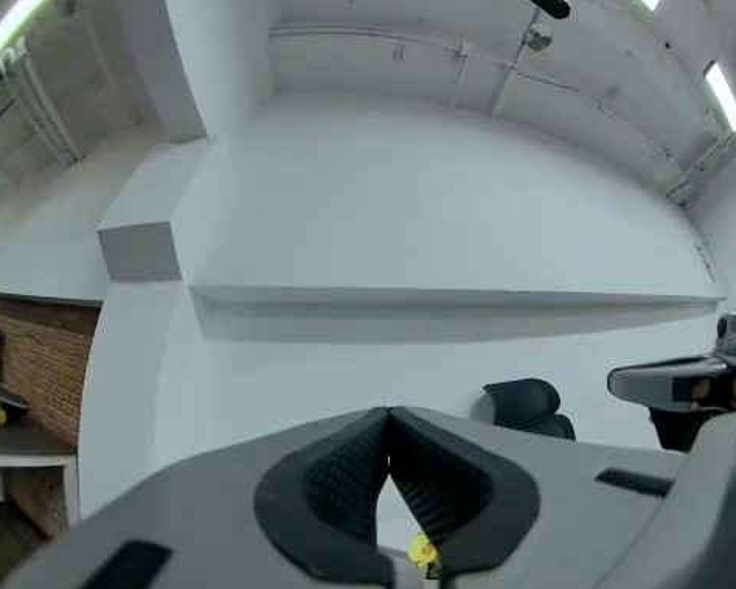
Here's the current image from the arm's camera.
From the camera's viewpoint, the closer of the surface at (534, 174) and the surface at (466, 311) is the surface at (466, 311).
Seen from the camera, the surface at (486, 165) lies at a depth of 116.6 centimeters.
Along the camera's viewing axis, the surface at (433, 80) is 135.9 centimeters out.
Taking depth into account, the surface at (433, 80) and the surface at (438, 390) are 206.5 centimeters apart.
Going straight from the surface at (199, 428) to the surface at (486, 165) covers 184.4 centimeters.
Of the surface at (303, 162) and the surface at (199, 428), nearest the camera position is the surface at (199, 428).
